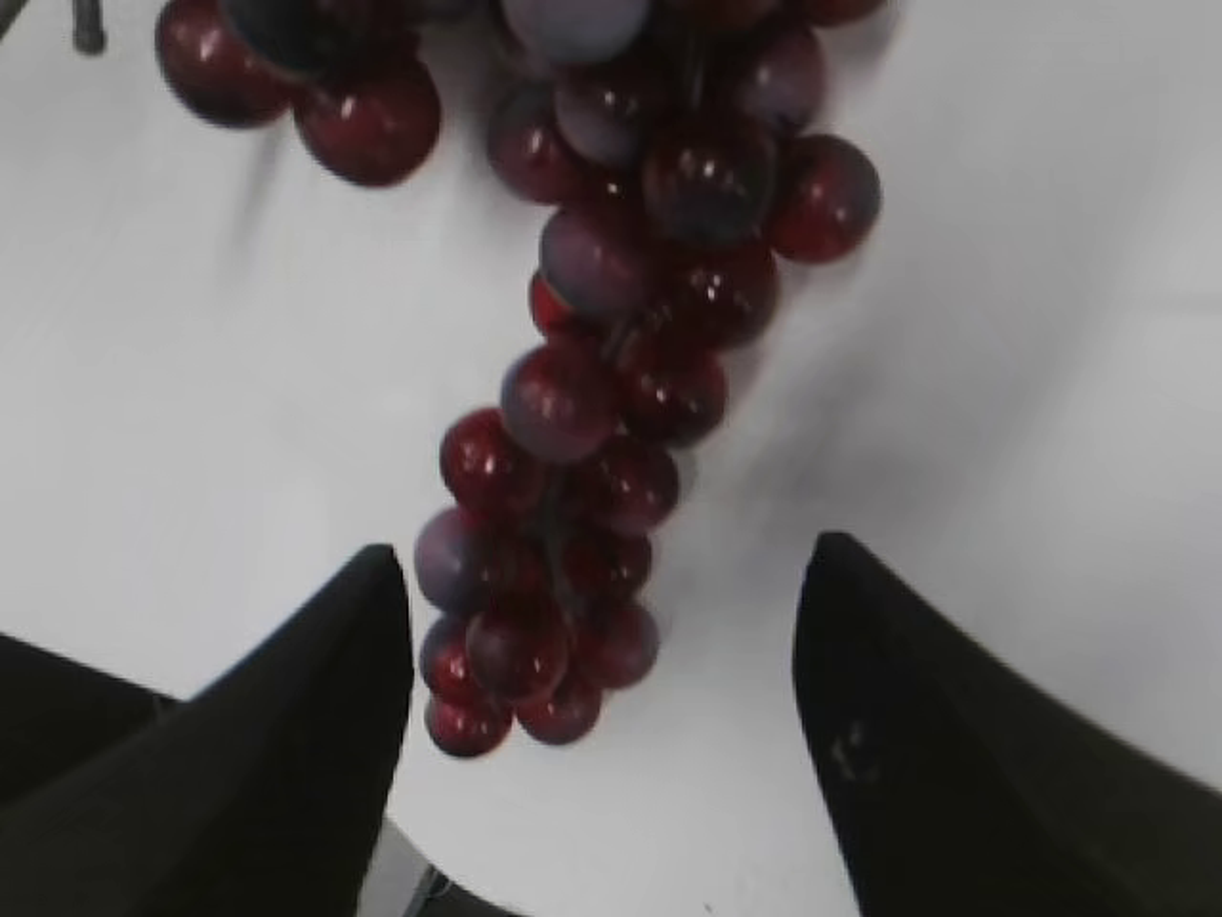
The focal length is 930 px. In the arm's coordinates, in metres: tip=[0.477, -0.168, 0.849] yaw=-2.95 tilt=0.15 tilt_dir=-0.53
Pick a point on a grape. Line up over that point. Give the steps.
Grape: pixel (829, 199)
Spot straight below the gripper: (621, 531)
Offset right in the image ≈ 0.028 m
Offset up in the image ≈ 0.051 m
Image right, in the arm's axes = (cos(yaw), sin(yaw)) = (cos(-2.95), sin(-2.95)) = (-0.982, -0.190)
Image up, in the arm's axes = (-sin(yaw), cos(yaw)) = (0.190, -0.982)
Move = offset right × image right + offset up × image up = 0.028 × (-0.982, -0.190) + 0.051 × (0.190, -0.982) = (-0.018, -0.055) m
Target = tip + move = (0.477, -0.168) + (-0.018, -0.055) = (0.459, -0.223) m
Length of the move = √((-0.018)² + (-0.055)²) = 0.058 m
Lined up to begin with (within 0.02 m)? 0.058 ≥ 0.02, so no
